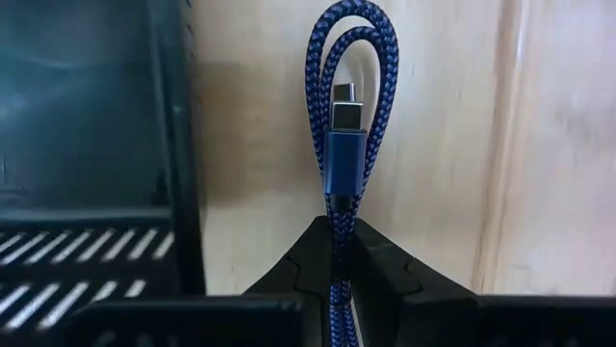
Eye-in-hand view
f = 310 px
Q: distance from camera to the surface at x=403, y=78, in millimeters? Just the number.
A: 101
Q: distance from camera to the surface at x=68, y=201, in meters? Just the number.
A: 0.102
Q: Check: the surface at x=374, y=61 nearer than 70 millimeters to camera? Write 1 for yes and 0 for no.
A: 0
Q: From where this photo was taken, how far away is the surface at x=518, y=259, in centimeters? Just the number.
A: 11.5
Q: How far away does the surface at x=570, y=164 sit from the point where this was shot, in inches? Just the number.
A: 4.3
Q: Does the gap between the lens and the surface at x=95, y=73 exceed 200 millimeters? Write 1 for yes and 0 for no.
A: 0
